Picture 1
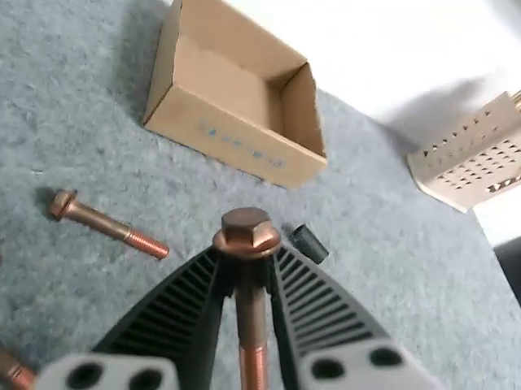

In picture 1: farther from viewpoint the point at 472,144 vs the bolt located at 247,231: The point at 472,144
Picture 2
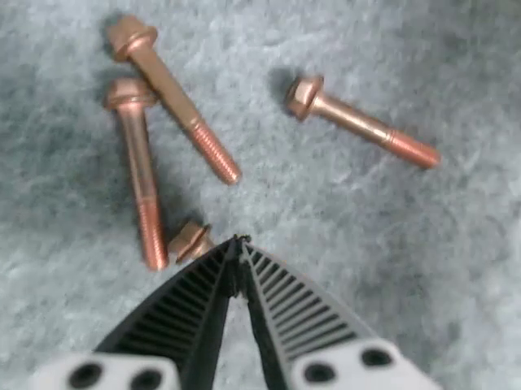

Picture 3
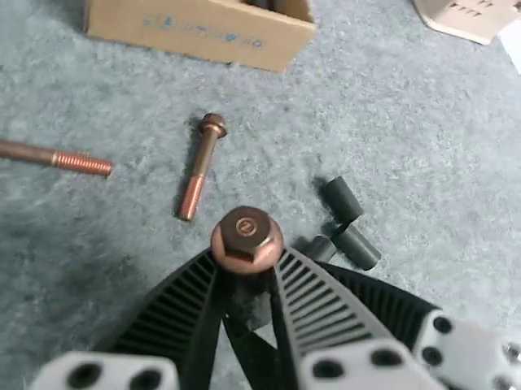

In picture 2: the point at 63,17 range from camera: 148 millimetres
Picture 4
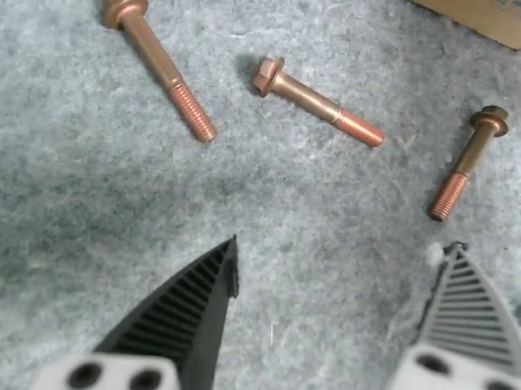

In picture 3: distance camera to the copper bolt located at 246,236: 111 millimetres
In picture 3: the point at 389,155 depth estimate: 311 millimetres
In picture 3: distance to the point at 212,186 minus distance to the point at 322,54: -94 millimetres
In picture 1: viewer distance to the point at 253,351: 124 millimetres
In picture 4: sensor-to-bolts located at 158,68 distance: 161 millimetres
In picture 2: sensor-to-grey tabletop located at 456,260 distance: 172 millimetres
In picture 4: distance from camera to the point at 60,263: 144 millimetres
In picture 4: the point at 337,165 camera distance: 187 millimetres
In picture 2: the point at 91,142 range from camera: 149 millimetres
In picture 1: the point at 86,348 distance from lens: 188 millimetres
